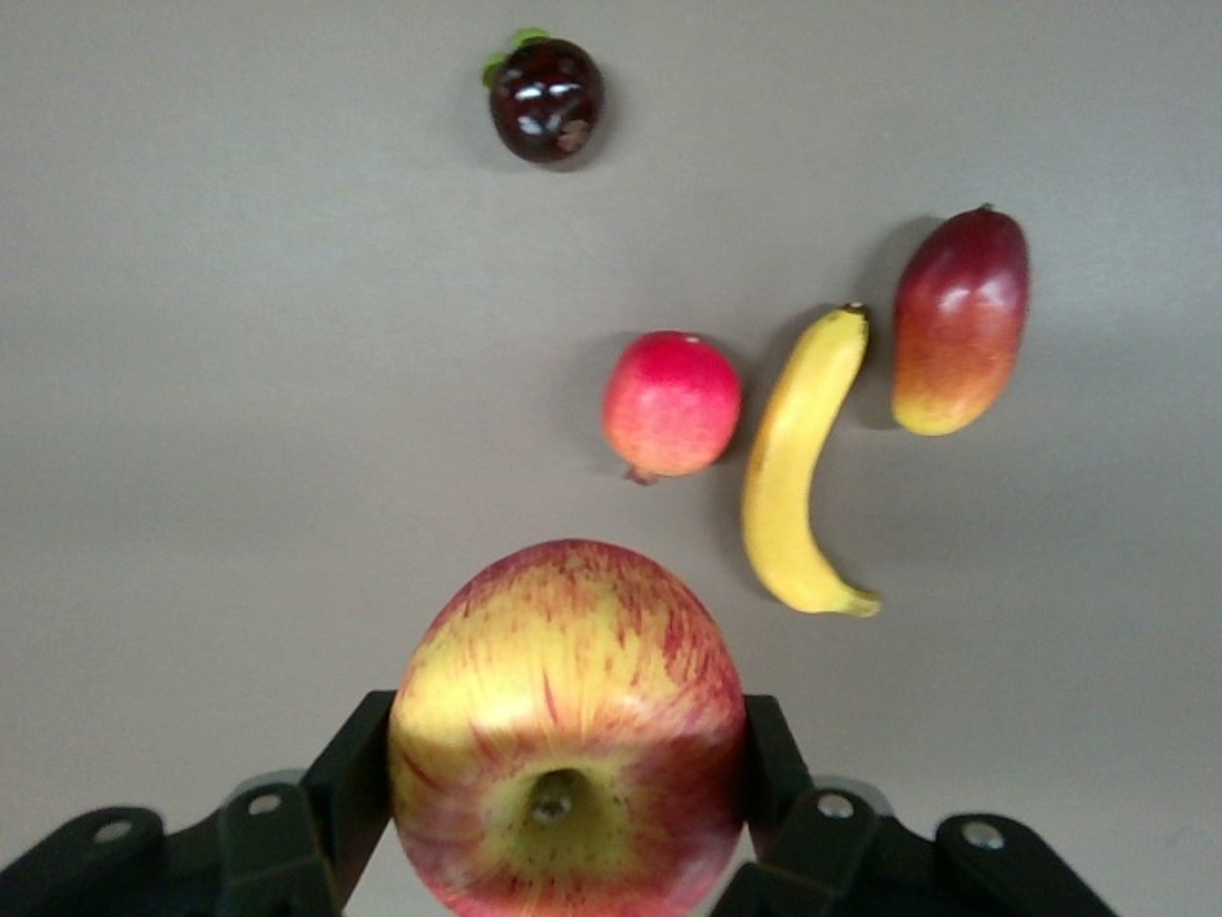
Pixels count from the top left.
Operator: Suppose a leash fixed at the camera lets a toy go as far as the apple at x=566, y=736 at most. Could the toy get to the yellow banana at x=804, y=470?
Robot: no
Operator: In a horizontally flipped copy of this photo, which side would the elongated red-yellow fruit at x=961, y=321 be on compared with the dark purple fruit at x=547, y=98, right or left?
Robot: left
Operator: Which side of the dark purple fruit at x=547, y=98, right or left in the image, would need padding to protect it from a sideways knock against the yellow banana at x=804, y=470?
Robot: right
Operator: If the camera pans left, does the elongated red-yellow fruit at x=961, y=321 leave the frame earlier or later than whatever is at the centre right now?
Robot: earlier
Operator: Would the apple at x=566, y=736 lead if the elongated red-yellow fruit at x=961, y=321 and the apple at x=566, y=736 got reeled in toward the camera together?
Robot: yes
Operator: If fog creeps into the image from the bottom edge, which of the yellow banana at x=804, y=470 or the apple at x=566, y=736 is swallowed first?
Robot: the apple
